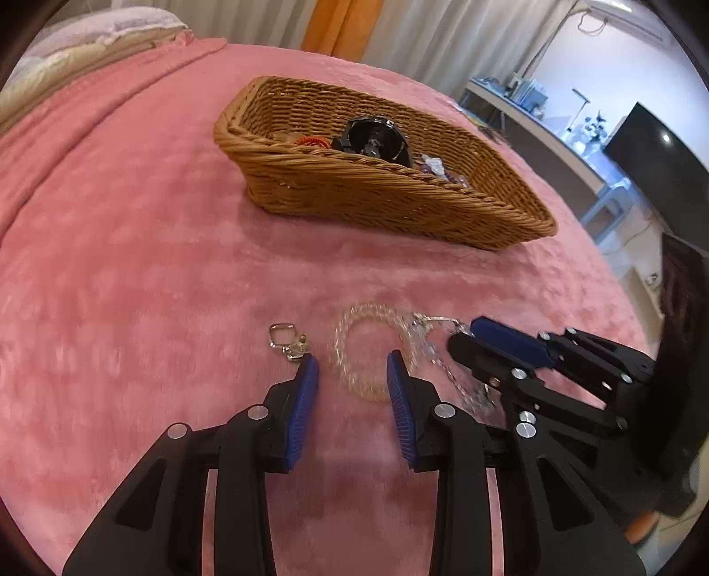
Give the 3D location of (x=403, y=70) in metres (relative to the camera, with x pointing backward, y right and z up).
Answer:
(-1.456, 0.358, 1.600)

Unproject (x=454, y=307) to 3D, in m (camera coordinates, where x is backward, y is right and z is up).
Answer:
(-0.177, 0.068, -0.010)

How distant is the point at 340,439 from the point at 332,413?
0.51 inches

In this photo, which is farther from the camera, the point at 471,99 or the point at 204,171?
the point at 471,99

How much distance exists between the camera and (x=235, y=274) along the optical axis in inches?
5.41

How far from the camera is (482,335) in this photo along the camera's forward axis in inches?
6.08

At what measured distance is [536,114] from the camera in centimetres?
145.1

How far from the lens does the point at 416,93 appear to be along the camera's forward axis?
747 millimetres

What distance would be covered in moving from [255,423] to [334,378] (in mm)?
59

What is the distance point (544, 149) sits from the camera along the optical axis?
4.391 ft

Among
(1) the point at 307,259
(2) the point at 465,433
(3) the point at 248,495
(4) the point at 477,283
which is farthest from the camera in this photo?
(4) the point at 477,283

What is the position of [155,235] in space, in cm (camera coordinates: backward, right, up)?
(-13.2, -12.1, 3.6)

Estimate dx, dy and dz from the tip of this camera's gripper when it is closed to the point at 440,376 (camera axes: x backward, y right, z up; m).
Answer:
(-0.012, 0.049, -0.012)

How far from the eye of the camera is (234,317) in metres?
0.124

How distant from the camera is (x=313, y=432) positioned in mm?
106

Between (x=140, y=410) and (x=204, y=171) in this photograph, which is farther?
(x=204, y=171)

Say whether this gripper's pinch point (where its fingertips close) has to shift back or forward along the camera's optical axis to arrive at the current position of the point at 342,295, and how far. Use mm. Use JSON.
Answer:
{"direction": "forward", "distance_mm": 24}

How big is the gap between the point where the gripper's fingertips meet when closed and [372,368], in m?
0.010

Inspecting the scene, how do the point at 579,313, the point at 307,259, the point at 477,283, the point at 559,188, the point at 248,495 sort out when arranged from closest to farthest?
the point at 248,495, the point at 307,259, the point at 477,283, the point at 579,313, the point at 559,188

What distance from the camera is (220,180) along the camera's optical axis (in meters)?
0.176

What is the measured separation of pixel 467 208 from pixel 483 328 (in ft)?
0.248

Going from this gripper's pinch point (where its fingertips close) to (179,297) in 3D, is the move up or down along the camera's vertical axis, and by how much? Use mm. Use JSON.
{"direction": "up", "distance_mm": 32}

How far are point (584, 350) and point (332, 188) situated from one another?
180 millimetres

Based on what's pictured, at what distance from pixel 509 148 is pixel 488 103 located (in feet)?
4.938

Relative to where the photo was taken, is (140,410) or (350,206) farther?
(350,206)

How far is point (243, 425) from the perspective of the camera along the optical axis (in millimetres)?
67

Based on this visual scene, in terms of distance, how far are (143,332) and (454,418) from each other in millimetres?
135
